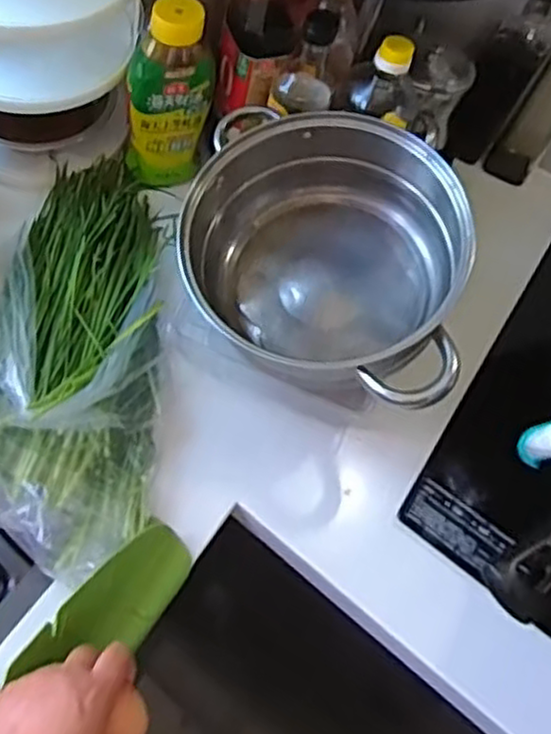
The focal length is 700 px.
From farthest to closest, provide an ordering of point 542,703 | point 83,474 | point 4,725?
point 542,703
point 83,474
point 4,725

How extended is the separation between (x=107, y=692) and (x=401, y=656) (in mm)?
298

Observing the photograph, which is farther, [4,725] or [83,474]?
[83,474]

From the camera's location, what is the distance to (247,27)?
65.6cm

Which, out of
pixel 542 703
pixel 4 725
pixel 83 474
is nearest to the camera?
pixel 4 725

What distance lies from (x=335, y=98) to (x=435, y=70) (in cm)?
12.9

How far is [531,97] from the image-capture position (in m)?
0.844

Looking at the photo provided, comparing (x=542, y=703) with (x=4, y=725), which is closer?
(x=4, y=725)

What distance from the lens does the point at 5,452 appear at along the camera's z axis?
62.1 cm

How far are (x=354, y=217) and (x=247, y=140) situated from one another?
0.161 m

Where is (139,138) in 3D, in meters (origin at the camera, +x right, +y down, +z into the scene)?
(-0.151, -0.255, 0.739)

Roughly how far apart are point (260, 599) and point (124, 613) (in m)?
1.553

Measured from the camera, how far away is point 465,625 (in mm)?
714

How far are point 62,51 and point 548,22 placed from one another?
0.562 meters

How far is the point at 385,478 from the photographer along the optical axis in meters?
0.730

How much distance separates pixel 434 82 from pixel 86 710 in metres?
0.645

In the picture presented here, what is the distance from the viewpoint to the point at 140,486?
0.644 metres

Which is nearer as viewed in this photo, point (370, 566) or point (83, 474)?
point (83, 474)

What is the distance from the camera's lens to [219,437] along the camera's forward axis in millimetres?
688

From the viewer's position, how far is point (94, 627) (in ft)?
1.918

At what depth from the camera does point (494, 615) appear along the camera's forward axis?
2.349 ft

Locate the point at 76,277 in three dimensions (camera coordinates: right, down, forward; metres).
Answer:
(-0.203, -0.091, 0.691)

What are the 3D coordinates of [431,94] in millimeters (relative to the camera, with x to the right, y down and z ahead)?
(170, -298, 754)
